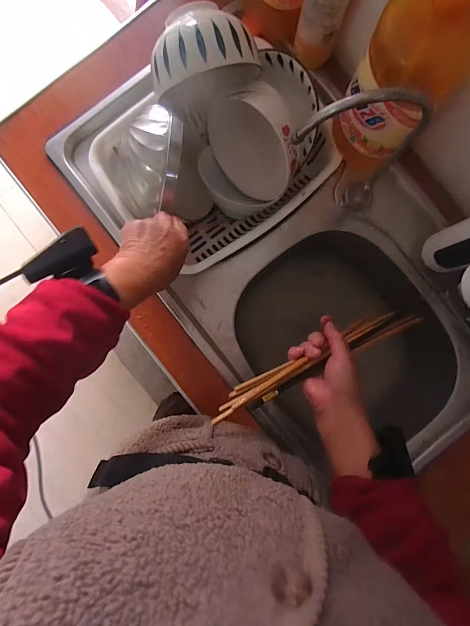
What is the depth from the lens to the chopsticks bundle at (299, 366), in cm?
41.5
